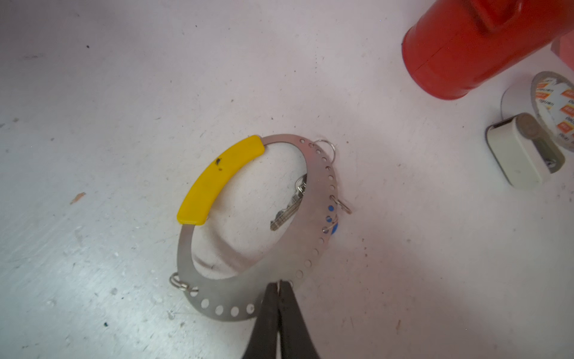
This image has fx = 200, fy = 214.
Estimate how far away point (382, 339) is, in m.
0.15
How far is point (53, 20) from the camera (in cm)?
15.6
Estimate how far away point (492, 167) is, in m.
0.21
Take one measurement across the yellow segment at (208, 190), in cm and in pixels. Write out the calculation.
Physical size ≈ 8.0 cm
Edge pixels: (181, 223), (255, 135)
Size in pixels = √((255 − 181)² + (223 − 135)²) = 115 px
